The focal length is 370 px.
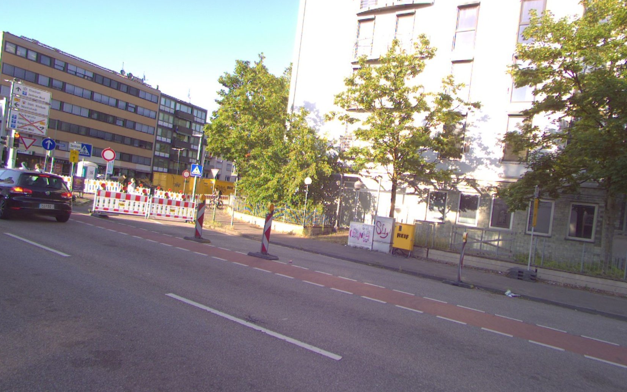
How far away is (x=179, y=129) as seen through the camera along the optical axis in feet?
248

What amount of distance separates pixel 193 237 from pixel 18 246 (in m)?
5.76

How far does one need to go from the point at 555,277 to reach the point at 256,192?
16367 millimetres

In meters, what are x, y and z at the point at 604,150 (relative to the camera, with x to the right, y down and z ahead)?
(8.44, -1.26, 10.61)

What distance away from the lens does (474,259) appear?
43.6ft

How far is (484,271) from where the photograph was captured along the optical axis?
12.8m

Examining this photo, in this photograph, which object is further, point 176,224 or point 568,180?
point 176,224

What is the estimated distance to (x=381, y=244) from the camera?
14.9m

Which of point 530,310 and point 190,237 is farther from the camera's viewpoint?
point 190,237

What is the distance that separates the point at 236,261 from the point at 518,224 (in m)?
14.3

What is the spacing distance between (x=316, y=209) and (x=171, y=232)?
752 cm

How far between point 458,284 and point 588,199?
1030cm

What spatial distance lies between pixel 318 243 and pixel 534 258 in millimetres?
8803

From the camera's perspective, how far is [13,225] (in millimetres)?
10407

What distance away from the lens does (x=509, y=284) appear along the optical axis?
36.0 feet

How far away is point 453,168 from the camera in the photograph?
19.2 m

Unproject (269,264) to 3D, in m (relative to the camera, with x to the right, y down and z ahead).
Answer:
(-1.10, 1.67, 9.46)

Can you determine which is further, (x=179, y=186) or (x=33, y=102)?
(x=179, y=186)

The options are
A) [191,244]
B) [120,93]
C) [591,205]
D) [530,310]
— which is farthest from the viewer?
[120,93]

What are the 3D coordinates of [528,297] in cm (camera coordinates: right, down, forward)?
(574, 261, 970)

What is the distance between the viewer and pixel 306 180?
17808 millimetres

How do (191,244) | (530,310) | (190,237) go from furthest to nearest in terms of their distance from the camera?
(190,237) → (191,244) → (530,310)

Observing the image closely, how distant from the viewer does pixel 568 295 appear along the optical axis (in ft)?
33.8
